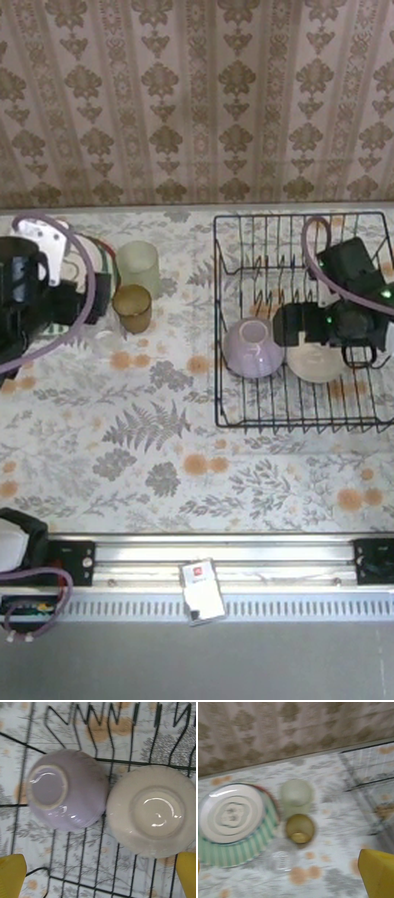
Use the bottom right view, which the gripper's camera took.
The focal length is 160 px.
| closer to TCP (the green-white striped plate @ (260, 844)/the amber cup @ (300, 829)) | The amber cup. |
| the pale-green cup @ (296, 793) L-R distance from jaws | 48 millimetres right. |
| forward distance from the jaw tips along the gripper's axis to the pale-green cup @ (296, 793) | 270 millimetres. |
